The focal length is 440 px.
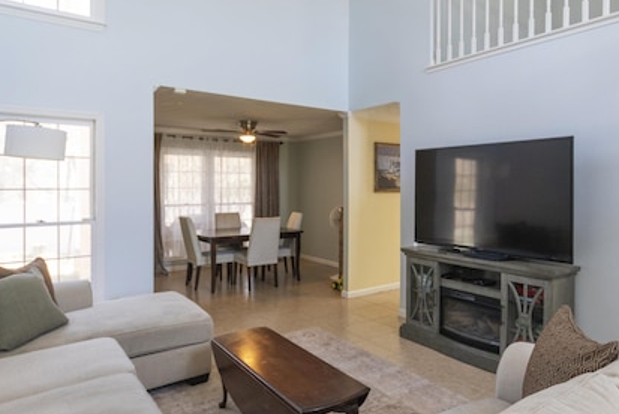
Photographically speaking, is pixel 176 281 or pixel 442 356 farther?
pixel 176 281

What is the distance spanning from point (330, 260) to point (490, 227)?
15.7 feet

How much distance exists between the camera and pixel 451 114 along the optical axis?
159 inches

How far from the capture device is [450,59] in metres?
4.01

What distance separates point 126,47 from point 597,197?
4.16 metres

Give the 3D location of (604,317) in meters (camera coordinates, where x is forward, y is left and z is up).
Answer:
(3.00, -2.11, -0.78)

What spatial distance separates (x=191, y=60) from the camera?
14.6 feet

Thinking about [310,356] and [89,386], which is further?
[310,356]

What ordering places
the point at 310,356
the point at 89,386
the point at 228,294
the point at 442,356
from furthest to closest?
1. the point at 228,294
2. the point at 442,356
3. the point at 310,356
4. the point at 89,386

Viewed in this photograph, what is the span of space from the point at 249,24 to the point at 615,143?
3663 mm

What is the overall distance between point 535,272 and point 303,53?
347 centimetres

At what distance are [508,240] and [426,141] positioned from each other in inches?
56.4

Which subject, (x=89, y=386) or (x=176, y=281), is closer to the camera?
(x=89, y=386)

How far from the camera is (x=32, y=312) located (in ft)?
9.28

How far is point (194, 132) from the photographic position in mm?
7581

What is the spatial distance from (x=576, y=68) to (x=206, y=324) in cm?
327

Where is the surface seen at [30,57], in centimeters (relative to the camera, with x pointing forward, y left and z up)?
(382, 224, 123)

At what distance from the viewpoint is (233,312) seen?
503cm

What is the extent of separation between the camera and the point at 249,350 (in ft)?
8.84

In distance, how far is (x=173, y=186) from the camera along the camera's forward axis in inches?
298

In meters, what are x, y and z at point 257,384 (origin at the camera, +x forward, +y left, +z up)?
(2.33, 0.24, -0.87)

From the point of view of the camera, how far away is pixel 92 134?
413cm

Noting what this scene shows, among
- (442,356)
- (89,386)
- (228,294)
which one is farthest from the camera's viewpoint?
(228,294)
